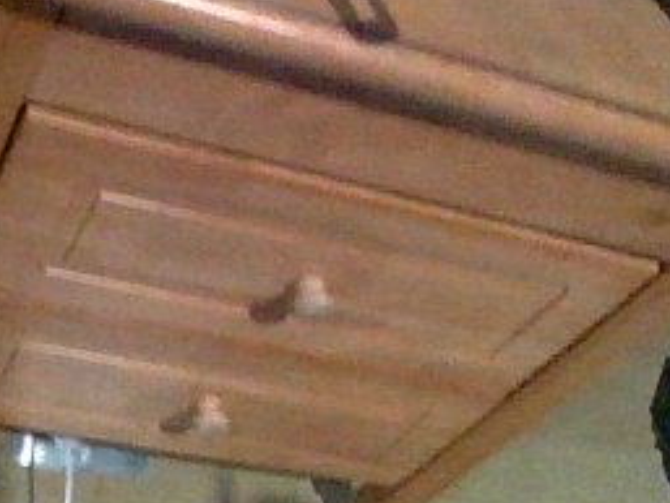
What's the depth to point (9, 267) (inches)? roughly 21.3 in
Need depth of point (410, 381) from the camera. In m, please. roughly 0.694 m
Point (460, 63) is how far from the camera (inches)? roughly 18.5 in
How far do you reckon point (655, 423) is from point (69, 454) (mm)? roughly 751 mm
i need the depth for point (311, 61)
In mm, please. roughly 445 mm
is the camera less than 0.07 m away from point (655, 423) no
